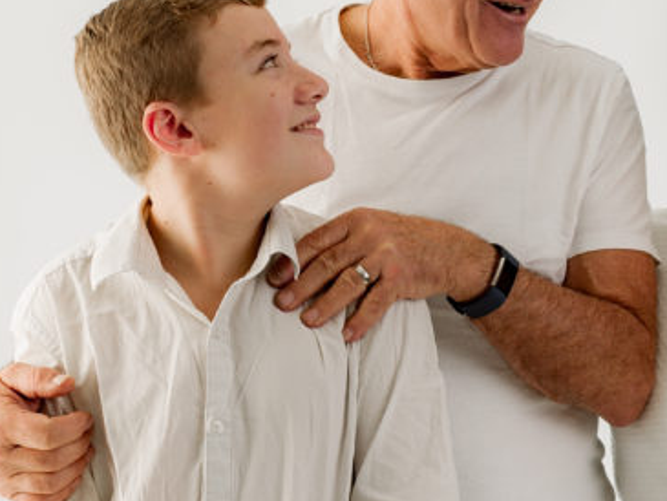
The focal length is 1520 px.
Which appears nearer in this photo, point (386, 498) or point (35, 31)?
point (386, 498)

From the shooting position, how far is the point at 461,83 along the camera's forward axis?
6.20ft

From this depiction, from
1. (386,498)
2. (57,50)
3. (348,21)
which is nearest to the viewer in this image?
(386,498)

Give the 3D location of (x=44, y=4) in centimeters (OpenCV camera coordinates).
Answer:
(-54, -46, 304)

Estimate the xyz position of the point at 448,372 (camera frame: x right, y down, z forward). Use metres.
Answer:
(0.14, 0.15, 1.85)

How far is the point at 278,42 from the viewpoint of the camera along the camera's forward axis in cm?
167

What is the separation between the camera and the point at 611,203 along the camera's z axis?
1878 millimetres

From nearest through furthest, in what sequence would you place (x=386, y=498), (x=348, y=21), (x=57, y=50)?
(x=386, y=498), (x=348, y=21), (x=57, y=50)

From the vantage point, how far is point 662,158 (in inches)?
116

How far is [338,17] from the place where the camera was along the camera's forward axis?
2.00 meters

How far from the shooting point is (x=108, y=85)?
5.44ft

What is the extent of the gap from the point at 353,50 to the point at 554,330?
0.46m

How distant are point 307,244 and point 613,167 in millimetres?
456

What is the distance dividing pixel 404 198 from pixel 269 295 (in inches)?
12.1

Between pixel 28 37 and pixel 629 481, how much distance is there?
1646mm

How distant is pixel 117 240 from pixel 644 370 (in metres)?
0.64

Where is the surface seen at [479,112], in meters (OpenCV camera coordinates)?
(0.18, -0.17, 1.90)

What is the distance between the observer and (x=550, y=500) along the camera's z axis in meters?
1.82

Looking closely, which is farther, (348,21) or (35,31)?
(35,31)

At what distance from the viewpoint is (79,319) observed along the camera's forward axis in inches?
64.6

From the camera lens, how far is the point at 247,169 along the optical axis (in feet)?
5.28

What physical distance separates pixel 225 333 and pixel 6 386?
0.23 meters
